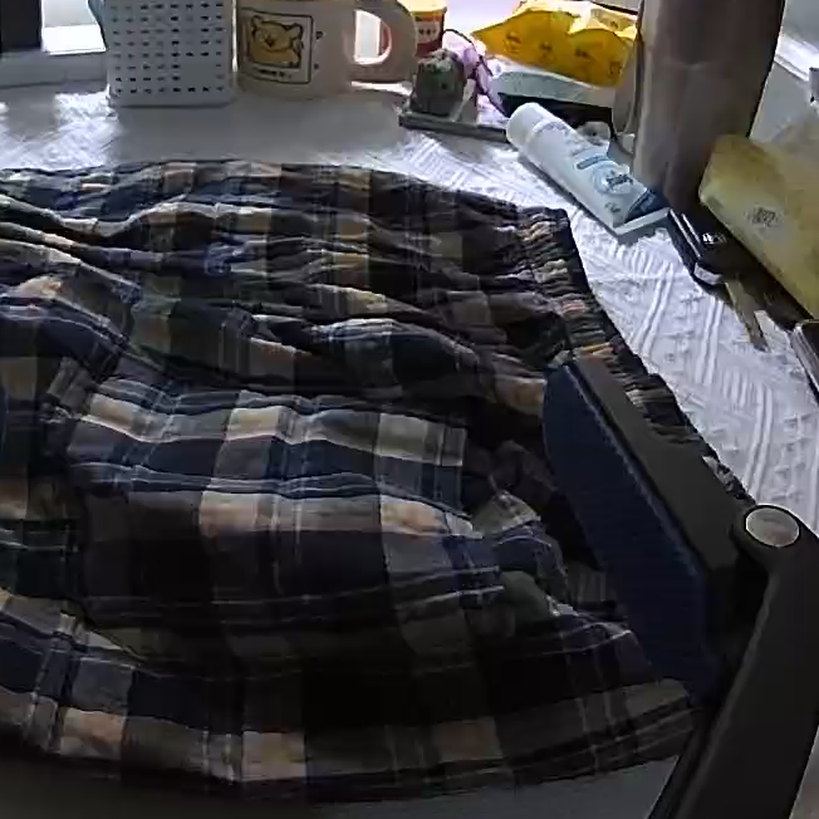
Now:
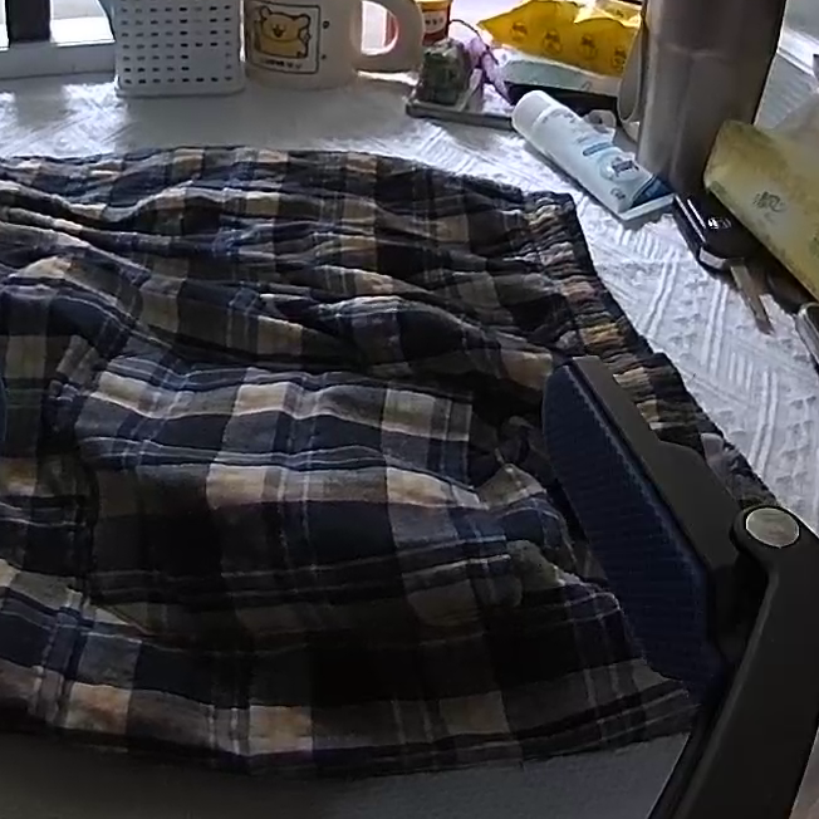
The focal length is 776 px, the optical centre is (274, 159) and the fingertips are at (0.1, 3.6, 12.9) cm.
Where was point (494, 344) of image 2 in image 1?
[488, 367]
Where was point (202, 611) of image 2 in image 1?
[194, 635]
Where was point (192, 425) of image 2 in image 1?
[184, 449]
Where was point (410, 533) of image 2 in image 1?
[403, 563]
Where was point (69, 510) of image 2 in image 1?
[60, 534]
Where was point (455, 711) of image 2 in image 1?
[448, 737]
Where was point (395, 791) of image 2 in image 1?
[387, 816]
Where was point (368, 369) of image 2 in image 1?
[361, 393]
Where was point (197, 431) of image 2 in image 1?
[189, 456]
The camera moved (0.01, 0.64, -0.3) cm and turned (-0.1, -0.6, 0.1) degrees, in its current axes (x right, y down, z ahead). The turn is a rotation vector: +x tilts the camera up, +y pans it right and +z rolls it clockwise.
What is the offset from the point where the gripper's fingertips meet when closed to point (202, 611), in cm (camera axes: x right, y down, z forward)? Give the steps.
In image 1: (194, 635)
Lens distortion: too large to triangulate
Depth ≈ 18.0 cm
Right of the camera ≈ -1.9 cm
Down from the camera ≈ 12.0 cm
Offset = (right, down, depth) − fingertips = (-1.9, 12.0, 18.0) − (0.1, 3.6, 12.9) = (-2.0, 8.4, 5.1) cm
Is that point where the fingertips would close? no
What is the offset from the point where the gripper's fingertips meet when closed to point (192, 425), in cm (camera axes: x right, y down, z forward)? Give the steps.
In image 1: (184, 449)
Lens distortion: too large to triangulate
Depth ≈ 22.3 cm
Right of the camera ≈ -2.5 cm
Down from the camera ≈ 8.0 cm
Offset = (right, down, depth) − fingertips = (-2.5, 8.0, 22.3) − (0.1, 3.6, 12.9) = (-2.6, 4.4, 9.4) cm
Is that point where the fingertips would close? no
